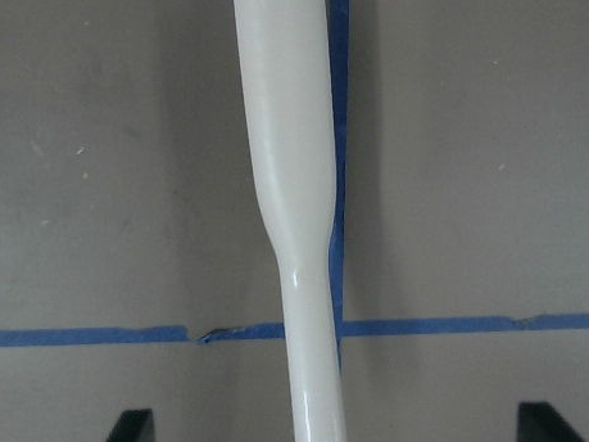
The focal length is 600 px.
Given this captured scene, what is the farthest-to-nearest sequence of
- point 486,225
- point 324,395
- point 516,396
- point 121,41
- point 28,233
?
1. point 516,396
2. point 486,225
3. point 28,233
4. point 121,41
5. point 324,395

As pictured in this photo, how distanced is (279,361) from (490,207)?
0.149 meters

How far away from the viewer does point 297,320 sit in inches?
10.90

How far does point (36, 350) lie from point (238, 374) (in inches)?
4.46

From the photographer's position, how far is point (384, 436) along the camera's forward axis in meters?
0.366

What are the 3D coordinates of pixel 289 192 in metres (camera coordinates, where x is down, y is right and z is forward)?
(-0.013, -0.002, 0.271)

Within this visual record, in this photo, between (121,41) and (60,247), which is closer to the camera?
(121,41)

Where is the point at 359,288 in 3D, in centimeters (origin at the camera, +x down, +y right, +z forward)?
(3.8, 3.7, 33.9)

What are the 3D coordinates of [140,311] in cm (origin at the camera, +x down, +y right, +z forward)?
(5.0, -8.6, 33.1)

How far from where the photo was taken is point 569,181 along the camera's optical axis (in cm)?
33.5

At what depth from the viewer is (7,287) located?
0.321 m

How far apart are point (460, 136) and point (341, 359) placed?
143mm

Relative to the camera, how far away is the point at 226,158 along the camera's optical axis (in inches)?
12.35

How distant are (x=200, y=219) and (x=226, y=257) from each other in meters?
0.026

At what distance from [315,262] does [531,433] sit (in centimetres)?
14.9

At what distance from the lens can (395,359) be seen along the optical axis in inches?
13.89

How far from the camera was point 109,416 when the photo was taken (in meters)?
0.346

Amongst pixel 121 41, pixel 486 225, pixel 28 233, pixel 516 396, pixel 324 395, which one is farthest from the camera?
pixel 516 396

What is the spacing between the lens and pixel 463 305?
0.348 m

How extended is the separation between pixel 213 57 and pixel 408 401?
0.229 m

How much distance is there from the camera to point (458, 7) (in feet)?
0.998

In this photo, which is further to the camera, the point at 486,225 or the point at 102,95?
the point at 486,225

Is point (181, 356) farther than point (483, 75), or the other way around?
point (181, 356)
